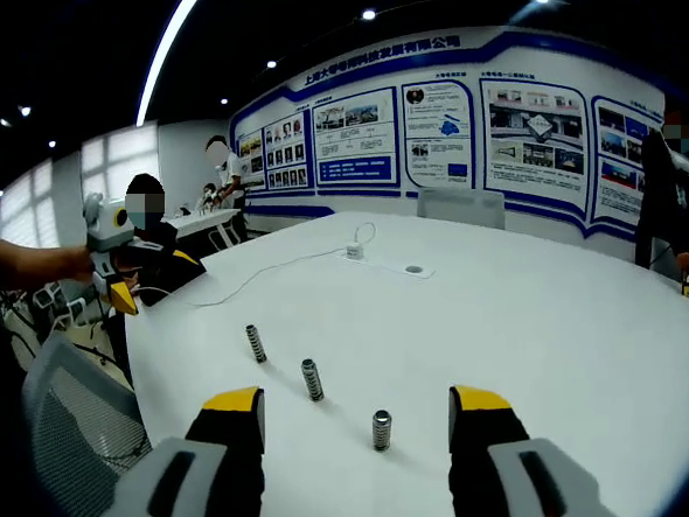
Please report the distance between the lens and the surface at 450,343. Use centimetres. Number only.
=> 31.0
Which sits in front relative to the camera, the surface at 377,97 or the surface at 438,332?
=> surface at 438,332
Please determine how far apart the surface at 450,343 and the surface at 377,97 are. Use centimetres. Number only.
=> 253.1
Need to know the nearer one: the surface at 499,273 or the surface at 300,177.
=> surface at 499,273
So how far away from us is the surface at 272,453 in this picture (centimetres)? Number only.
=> 17.6
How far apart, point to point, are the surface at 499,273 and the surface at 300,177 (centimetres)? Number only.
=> 308.5
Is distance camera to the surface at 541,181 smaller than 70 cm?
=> Nope.
